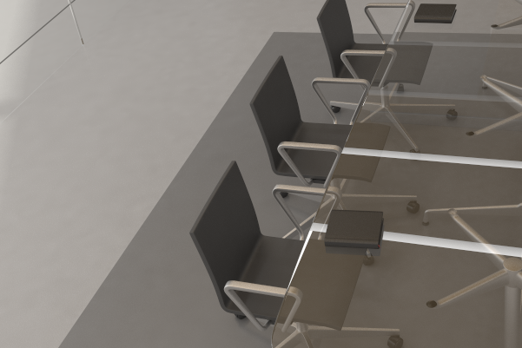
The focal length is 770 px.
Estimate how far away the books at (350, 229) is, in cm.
264.5
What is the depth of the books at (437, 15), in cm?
387.5
